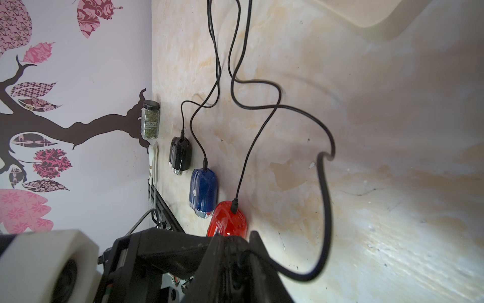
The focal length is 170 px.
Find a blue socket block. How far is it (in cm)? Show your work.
Pixel: (204, 184)
Endpoints: (189, 192), (217, 194)
Span in pixels = sqrt((217 - 189)**2 + (194 - 192)**2) = 28 px
Physical span ~ 4.7 cm
Distance = focal length * physical span / span in pixels = 170 * 4.7 / 28 = 28.5 cm
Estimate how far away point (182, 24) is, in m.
0.356
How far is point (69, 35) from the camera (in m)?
0.481
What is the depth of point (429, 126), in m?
0.098
